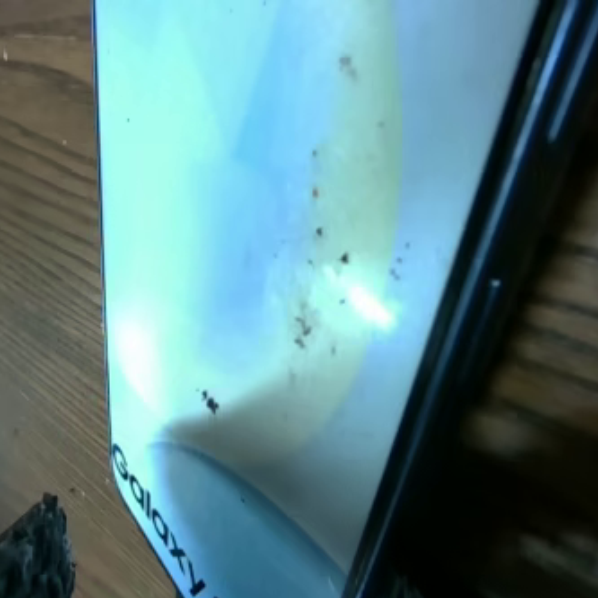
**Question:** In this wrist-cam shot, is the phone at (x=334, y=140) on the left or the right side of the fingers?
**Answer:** right

